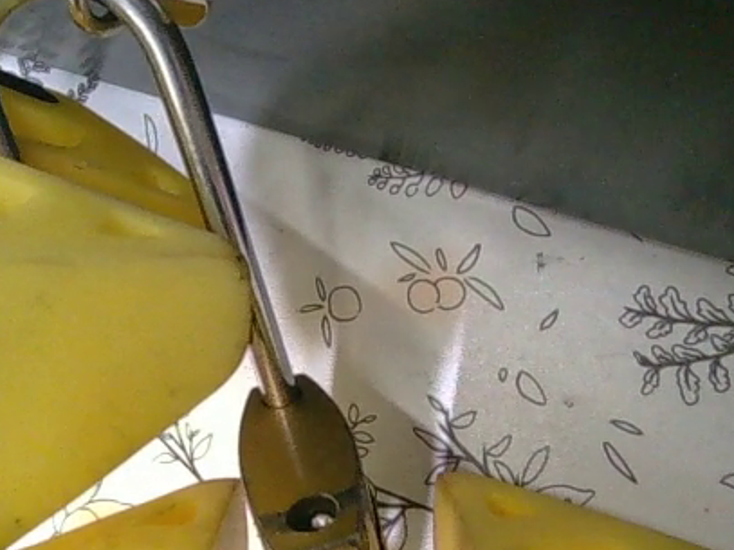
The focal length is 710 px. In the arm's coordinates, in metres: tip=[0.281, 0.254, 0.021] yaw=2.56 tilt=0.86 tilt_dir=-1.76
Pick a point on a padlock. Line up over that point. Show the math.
Padlock: pixel (318, 541)
Where the gripper would land: (340, 511)
Offset right in the picture ≈ 0.005 m (as if seen from straight overhead; perspective puts the point's pixel left of the landing spot)
Offset up in the picture ≈ -0.003 m
Picture right, in the arm's axes = (cos(yaw), sin(yaw)) = (cos(2.56), sin(2.56)) = (-0.836, 0.549)
Picture up, in the arm's axes = (-sin(yaw), cos(yaw)) = (-0.549, -0.836)
Move = offset right × picture right + offset up × picture up = 0.005 × (-0.836, 0.549) + (-0.003) × (-0.549, -0.836) = (-0.003, 0.005) m
Goal = tip + move = (0.281, 0.254) + (-0.003, 0.005) = (0.278, 0.259) m
Length of the move = √((-0.003)² + 0.005²) = 0.006 m
Already lined up (within 0.02 m)? 0.006 < 0.02, so yes
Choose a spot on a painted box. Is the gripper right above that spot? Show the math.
Painted box: pixel (561, 27)
Where the gripper would land: (340, 511)
Offset right in the picture ≈ 0.037 m
Offset up in the picture ≈ 0.038 m
Picture right, in the arm's axes = (cos(yaw), sin(yaw)) = (cos(2.56), sin(2.56)) = (-0.836, 0.549)
Picture up, in the arm's axes = (-sin(yaw), cos(yaw)) = (-0.549, -0.836)
Move = offset right × picture right + offset up × picture up = 0.037 × (-0.836, 0.549) + 0.038 × (-0.549, -0.836) = (-0.052, -0.011) m
Goal = tip + move = (0.281, 0.254) + (-0.052, -0.011) = (0.229, 0.243) m
Length of the move = √((-0.052)² + (-0.011)²) = 0.053 m
Lined up (within 0.02 m)? 0.053 ≥ 0.02, so no
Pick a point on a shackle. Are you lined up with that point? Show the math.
Shackle: pixel (201, 172)
Where the gripper would land: (340, 511)
Offset right in the picture ≈ 0.001 m
Offset up in the picture ≈ 0.033 m
Picture right, in the arm's axes = (cos(yaw), sin(yaw)) = (cos(2.56), sin(2.56)) = (-0.836, 0.549)
Picture up, in the arm's axes = (-sin(yaw), cos(yaw)) = (-0.549, -0.836)
Move = offset right × picture right + offset up × picture up = 0.001 × (-0.836, 0.549) + 0.033 × (-0.549, -0.836) = (-0.019, -0.027) m
Goal = tip + move = (0.281, 0.254) + (-0.019, -0.027) = (0.262, 0.227) m
Length of the move = √((-0.019)² + (-0.027)²) = 0.033 m
Lined up (within 0.02 m)? 0.033 ≥ 0.02, so no
